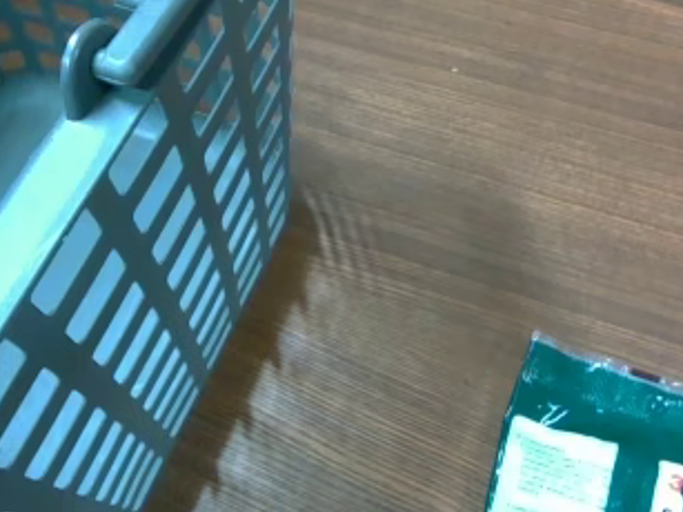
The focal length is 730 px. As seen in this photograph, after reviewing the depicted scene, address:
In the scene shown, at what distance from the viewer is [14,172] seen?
43.4 centimetres

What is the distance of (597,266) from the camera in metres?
0.420

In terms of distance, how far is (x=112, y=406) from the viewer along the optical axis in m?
0.240

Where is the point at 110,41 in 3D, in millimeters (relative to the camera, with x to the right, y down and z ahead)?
(-48, -44, 145)

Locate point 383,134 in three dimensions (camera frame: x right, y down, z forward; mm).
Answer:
(27, -78, 466)

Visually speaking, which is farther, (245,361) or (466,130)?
(466,130)

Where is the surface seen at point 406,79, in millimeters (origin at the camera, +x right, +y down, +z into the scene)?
(43, -119, 485)

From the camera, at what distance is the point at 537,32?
497 mm

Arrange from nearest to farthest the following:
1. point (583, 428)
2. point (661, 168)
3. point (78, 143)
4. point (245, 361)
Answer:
1. point (78, 143)
2. point (583, 428)
3. point (245, 361)
4. point (661, 168)

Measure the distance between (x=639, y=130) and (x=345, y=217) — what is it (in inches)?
7.60

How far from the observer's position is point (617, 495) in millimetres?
351

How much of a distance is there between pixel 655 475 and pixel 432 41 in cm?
30.4

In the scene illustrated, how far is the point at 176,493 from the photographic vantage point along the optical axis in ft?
1.229

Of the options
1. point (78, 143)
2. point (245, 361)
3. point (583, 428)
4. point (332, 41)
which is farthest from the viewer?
point (332, 41)

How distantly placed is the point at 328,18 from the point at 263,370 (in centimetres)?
25.9

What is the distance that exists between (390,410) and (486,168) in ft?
0.536

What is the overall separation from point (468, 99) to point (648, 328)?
0.181 meters

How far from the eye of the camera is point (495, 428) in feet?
1.255

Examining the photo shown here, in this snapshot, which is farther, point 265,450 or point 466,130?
point 466,130

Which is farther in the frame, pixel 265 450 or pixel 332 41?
pixel 332 41

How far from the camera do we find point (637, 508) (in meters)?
0.348

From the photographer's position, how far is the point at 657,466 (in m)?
0.357

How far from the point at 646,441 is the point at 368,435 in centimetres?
13.8
